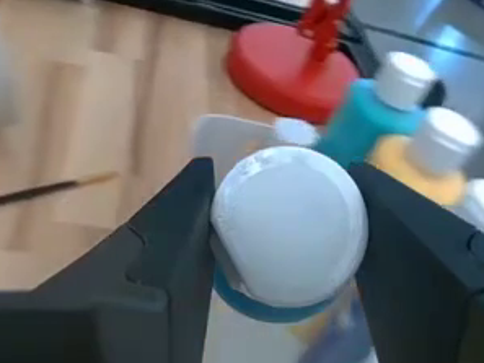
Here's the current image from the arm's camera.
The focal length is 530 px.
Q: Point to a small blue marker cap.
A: This image doesn't seem to have a small blue marker cap in it.
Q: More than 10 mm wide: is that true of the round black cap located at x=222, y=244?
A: I can't see the round black cap here.
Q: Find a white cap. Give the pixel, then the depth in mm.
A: x=287, y=217, 87 mm
